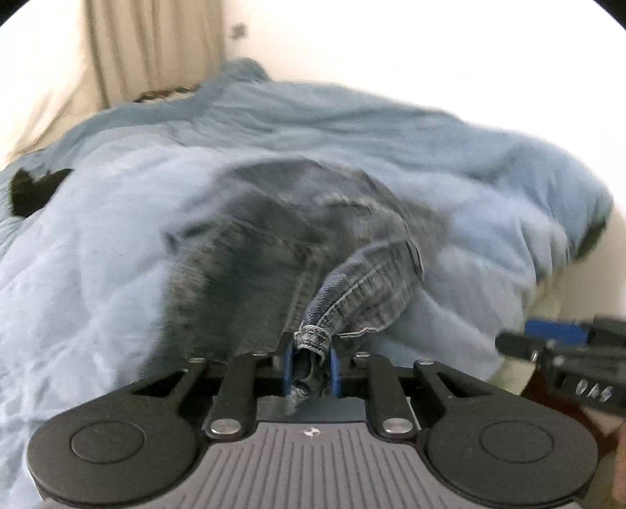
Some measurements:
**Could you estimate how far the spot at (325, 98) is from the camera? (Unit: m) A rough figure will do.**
Looks like 0.87m.

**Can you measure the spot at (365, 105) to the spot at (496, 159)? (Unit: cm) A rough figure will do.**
46cm or so.

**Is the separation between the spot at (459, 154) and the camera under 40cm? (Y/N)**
N

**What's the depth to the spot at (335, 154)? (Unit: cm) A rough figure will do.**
Maybe 63cm.

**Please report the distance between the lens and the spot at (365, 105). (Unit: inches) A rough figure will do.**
I'd estimate 31in.

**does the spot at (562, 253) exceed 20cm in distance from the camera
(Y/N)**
Y

